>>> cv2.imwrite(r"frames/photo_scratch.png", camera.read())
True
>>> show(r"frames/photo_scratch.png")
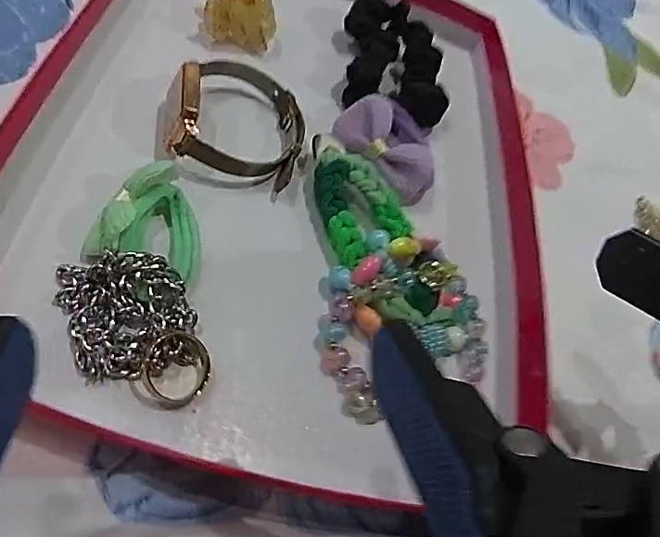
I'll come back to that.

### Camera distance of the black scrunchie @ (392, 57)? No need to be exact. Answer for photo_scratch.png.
0.28 meters.

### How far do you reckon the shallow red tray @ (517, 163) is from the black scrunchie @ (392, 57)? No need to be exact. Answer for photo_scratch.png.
0.08 meters.

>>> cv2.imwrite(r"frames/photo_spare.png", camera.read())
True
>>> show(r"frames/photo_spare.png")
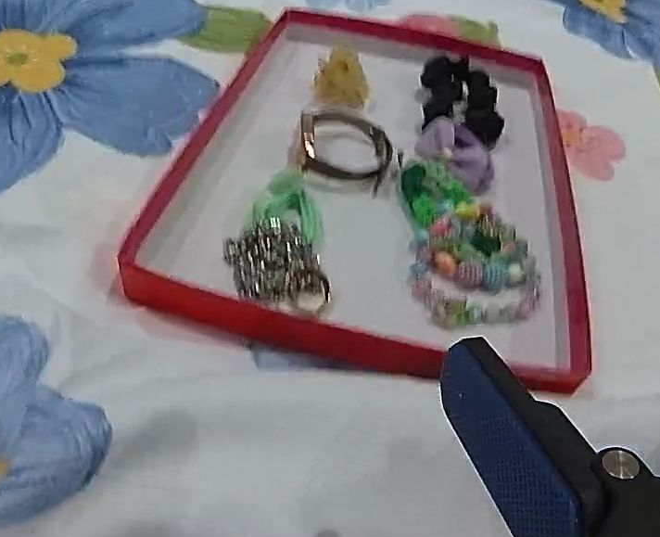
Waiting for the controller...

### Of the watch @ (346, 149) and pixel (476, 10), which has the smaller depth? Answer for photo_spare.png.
The watch @ (346, 149).

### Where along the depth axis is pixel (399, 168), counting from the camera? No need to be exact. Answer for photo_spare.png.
0.34 meters.

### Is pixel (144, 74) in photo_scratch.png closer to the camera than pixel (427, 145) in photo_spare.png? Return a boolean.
True

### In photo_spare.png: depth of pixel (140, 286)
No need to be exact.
0.24 meters.

